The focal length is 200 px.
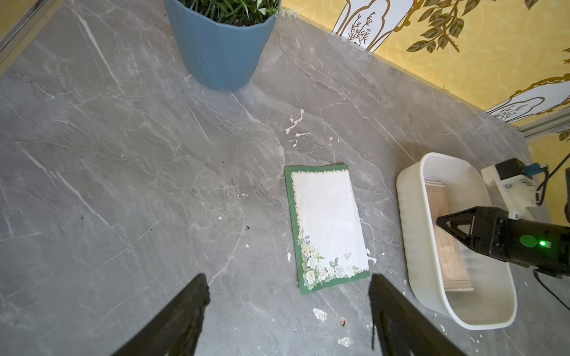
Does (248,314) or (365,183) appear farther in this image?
(365,183)

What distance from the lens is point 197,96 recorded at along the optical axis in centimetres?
29.6

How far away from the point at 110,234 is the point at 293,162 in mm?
240

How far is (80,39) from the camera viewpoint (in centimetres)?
26.4

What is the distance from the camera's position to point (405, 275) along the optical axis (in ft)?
1.074

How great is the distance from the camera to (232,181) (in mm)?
277

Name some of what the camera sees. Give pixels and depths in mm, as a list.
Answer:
- white storage box [404, 197]: 349 mm

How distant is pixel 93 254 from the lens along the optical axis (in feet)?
0.680

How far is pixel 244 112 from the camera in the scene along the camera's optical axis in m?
0.315

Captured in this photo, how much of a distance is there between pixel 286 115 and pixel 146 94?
0.671 feet

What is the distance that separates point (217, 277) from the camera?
0.781ft

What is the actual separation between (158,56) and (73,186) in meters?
0.196

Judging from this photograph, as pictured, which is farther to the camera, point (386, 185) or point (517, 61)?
point (517, 61)

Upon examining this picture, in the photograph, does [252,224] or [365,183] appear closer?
[252,224]

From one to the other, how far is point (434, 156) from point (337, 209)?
0.641ft

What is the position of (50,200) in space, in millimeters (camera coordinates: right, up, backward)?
(-248, -27, -208)

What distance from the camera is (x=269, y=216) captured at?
279 mm

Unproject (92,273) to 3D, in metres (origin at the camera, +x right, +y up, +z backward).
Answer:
(-0.199, -0.097, -0.203)
